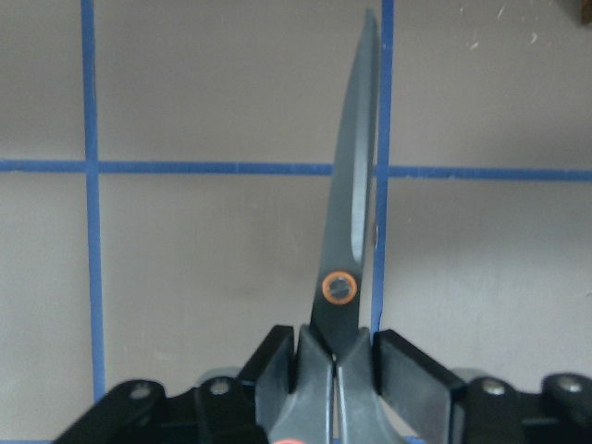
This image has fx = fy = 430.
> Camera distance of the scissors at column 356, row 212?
About 0.136 m.
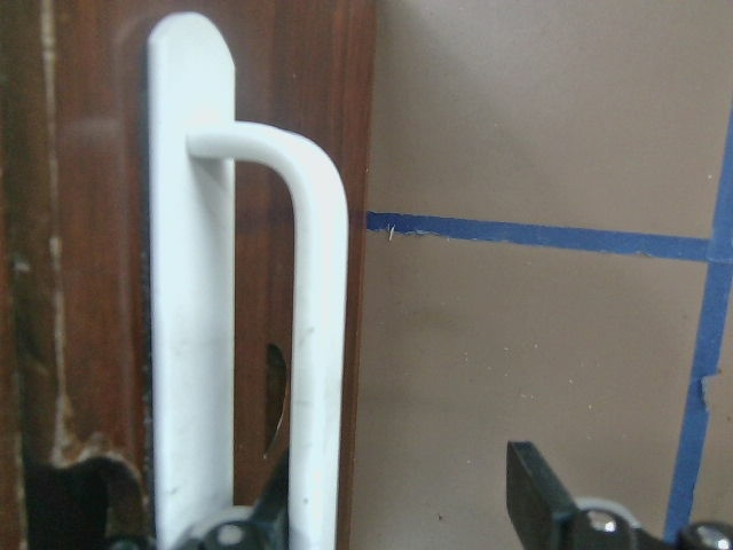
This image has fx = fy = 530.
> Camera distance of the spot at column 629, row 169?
About 0.231 m.
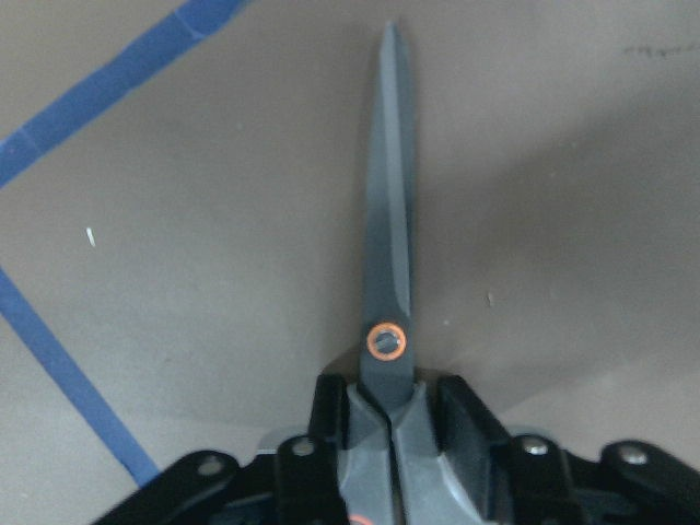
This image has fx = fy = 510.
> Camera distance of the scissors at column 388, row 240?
About 0.143 m.
